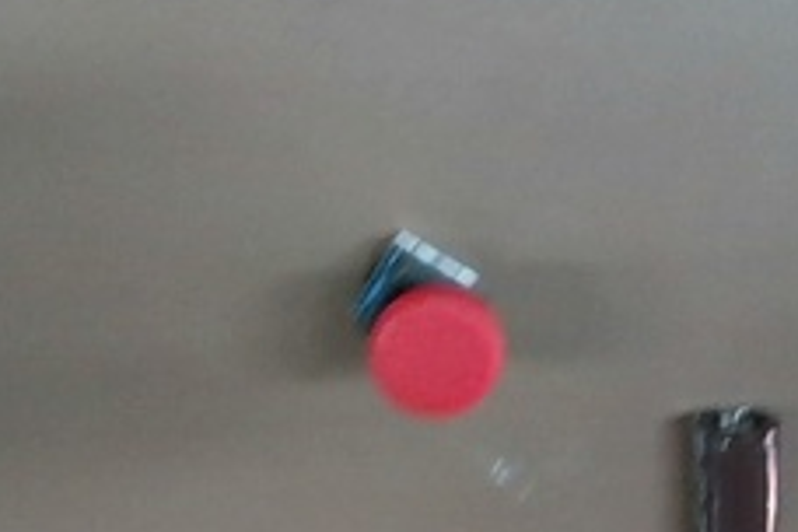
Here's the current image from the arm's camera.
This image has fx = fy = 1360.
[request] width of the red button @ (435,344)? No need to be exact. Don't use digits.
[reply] thirty-nine millimetres
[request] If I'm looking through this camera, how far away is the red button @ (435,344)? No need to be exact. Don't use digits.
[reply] three hundred eighty-six millimetres
